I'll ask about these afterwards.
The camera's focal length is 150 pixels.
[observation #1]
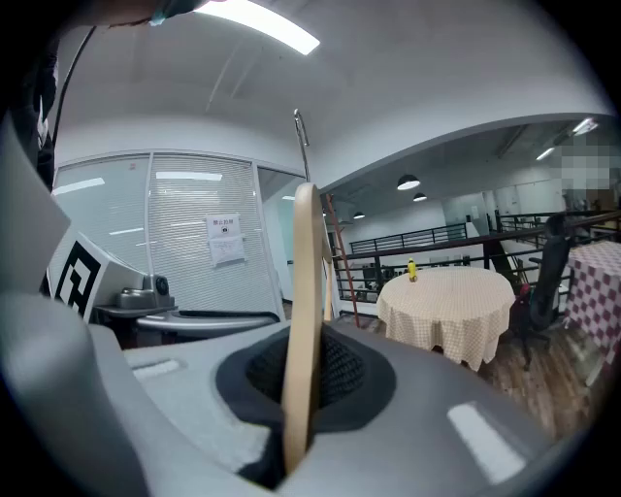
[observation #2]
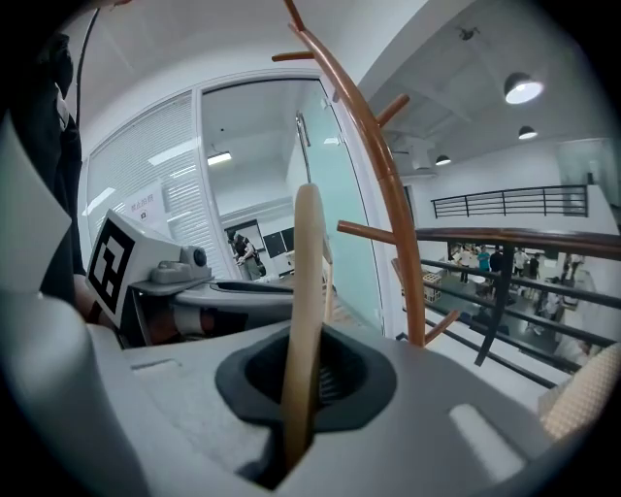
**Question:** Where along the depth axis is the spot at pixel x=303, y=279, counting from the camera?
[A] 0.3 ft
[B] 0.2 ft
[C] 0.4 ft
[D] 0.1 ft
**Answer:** A

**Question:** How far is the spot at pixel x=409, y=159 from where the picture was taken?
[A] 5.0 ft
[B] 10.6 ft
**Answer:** B

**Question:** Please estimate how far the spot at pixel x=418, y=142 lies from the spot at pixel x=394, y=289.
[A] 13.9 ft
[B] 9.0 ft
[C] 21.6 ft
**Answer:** A

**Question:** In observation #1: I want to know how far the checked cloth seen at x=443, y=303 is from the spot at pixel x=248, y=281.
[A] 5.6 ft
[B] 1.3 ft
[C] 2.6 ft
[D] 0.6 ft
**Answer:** A

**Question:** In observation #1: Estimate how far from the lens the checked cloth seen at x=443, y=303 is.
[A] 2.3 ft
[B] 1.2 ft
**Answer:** A

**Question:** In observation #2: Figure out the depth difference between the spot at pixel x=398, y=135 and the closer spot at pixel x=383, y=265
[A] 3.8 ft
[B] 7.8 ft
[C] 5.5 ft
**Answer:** B

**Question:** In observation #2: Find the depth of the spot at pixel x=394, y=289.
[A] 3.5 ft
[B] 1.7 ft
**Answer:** A

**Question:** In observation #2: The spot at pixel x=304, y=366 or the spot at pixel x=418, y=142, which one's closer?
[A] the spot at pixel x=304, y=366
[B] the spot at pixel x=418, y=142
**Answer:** A

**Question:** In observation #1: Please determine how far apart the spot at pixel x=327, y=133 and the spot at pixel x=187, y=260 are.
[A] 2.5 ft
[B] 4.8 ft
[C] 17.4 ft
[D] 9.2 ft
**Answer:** D

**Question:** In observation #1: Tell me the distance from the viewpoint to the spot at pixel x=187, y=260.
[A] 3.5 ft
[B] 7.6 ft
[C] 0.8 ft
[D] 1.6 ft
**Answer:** A

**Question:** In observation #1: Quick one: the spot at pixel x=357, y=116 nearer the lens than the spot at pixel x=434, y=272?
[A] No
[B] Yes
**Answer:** A

